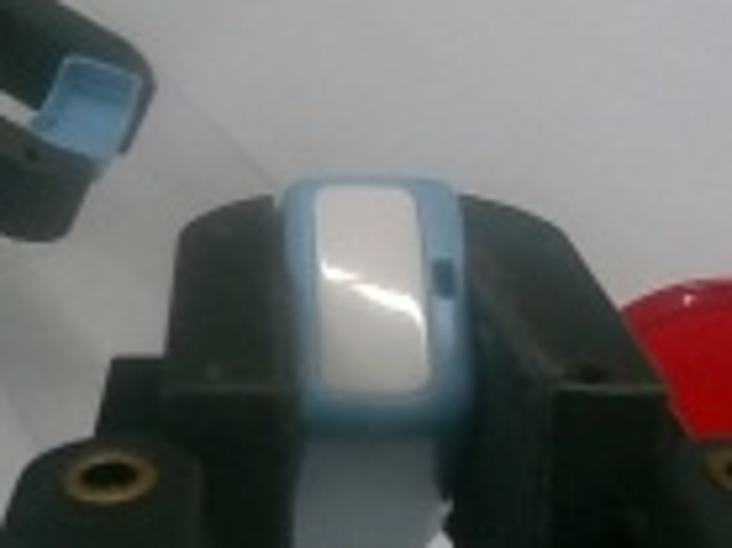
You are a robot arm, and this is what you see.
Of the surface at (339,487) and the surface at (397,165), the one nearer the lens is the surface at (339,487).
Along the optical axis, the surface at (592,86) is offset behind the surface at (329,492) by 26.0 cm.
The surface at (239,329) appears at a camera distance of 8.0 cm.
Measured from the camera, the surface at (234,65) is 37.6 cm away.
